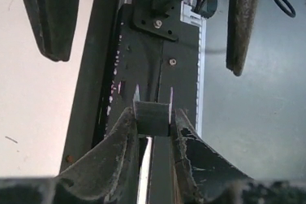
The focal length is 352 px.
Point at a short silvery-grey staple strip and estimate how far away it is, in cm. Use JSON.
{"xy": [153, 119], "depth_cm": 12.5}
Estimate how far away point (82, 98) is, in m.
0.393
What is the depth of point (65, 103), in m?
0.378
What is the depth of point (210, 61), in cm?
50.5
